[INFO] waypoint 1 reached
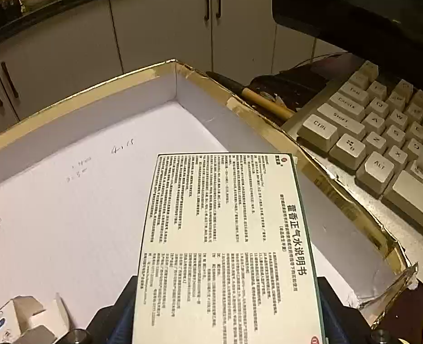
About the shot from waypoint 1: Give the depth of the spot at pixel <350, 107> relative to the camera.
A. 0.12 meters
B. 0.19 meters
B. 0.19 meters
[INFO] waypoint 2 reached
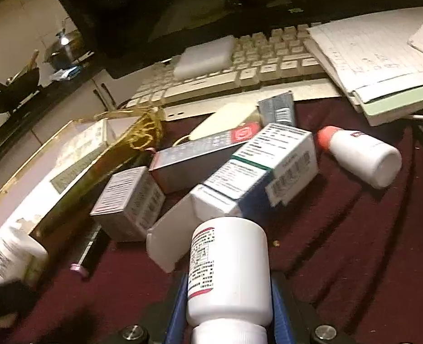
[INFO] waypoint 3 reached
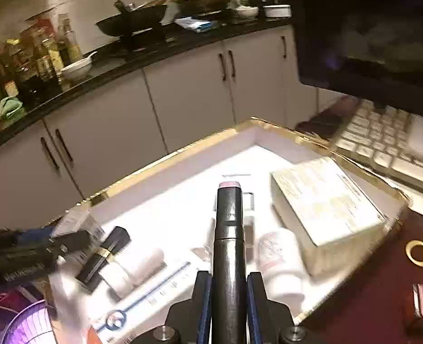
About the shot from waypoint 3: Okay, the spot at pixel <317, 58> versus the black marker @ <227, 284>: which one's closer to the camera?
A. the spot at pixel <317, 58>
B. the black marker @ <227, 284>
B. the black marker @ <227, 284>
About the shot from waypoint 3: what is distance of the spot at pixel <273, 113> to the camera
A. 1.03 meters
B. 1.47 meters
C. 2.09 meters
B. 1.47 meters
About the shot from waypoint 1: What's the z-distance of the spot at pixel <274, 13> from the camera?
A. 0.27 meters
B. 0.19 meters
A. 0.27 meters
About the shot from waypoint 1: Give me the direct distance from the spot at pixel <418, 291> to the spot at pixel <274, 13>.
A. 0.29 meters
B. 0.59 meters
A. 0.29 meters
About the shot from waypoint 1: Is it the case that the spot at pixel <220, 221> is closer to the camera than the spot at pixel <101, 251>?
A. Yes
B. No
A. Yes
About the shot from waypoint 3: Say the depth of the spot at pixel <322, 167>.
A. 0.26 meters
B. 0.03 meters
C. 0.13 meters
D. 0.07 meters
A. 0.26 meters
